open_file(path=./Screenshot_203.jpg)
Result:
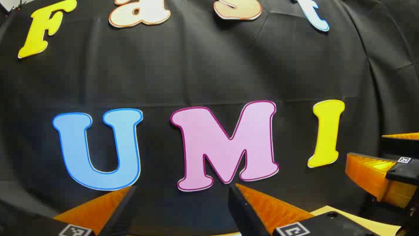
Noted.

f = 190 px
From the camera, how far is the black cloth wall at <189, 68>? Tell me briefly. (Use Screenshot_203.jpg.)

Roughly 23.0 inches from the viewpoint.

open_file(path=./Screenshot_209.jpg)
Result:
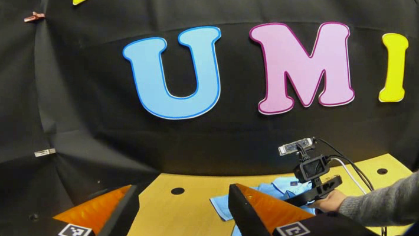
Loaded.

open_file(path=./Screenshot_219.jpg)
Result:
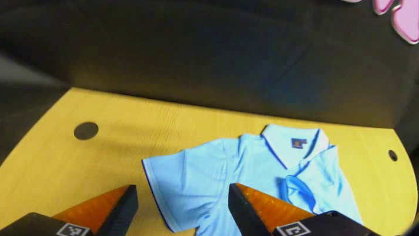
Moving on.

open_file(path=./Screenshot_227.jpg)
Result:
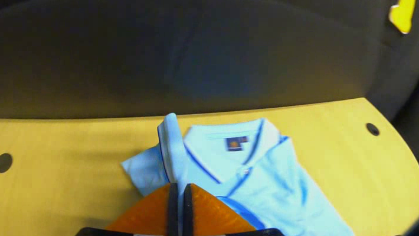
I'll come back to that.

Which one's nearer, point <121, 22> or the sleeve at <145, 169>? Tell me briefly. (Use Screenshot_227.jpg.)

That's point <121, 22>.

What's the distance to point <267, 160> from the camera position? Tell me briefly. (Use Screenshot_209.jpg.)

Roughly 27.5 inches from the viewpoint.

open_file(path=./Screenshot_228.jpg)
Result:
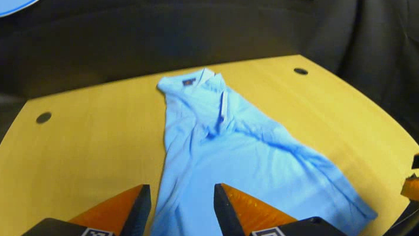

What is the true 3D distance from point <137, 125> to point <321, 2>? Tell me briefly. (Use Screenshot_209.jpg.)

I'd say 33.2 inches.

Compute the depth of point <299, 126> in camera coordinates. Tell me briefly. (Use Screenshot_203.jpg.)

Maybe 24.7 inches.

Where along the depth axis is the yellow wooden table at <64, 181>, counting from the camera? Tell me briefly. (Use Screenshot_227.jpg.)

Roughly 8.2 inches.

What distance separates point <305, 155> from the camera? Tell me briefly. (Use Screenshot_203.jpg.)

Looks like 24.9 inches.

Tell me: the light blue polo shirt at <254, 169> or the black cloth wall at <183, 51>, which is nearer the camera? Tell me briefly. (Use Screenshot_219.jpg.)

The black cloth wall, it seems.

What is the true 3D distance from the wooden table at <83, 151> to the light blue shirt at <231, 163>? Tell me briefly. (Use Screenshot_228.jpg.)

I'd say 11.2 inches.

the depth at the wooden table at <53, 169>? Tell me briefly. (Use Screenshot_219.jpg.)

Depth: 9.4 inches.

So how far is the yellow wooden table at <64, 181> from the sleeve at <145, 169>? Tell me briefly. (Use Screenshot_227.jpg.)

They're about 5.2 inches apart.

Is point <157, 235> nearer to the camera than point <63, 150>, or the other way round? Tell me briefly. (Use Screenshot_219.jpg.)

Point <157, 235>.

